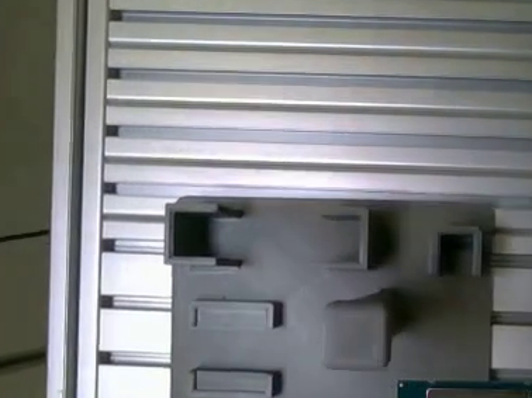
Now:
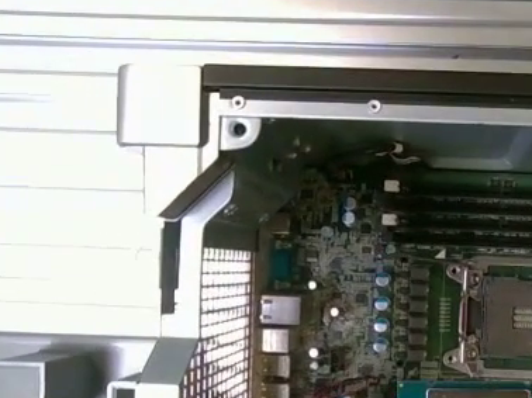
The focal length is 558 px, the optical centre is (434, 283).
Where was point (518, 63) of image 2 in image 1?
out of view
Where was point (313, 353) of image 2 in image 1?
out of view
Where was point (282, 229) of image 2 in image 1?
out of view
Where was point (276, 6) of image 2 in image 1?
out of view
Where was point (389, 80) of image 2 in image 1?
out of view
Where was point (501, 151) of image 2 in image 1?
out of view
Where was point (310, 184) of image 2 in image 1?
out of view
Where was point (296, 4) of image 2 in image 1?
out of view
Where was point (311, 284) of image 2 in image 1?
out of view
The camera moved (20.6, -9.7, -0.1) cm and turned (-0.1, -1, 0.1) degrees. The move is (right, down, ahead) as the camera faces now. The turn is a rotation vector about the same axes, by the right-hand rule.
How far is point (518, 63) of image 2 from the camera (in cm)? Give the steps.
Match in image 1: out of view, so can't triangulate
Depth ≈ 36.8 cm
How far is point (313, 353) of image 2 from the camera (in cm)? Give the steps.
Match in image 1: out of view, so can't triangulate
Depth ≈ 34.4 cm
